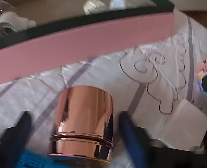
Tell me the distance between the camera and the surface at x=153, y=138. 12.8 centimeters
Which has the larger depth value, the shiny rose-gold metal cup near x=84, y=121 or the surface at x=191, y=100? the surface at x=191, y=100
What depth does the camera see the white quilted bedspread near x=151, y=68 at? 17.8 centimeters
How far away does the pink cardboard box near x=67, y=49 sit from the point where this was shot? 15.9 centimeters
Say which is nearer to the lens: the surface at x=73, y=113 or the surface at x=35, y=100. the surface at x=73, y=113
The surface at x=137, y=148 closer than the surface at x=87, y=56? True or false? true
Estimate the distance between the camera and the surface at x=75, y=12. 24.9 centimeters
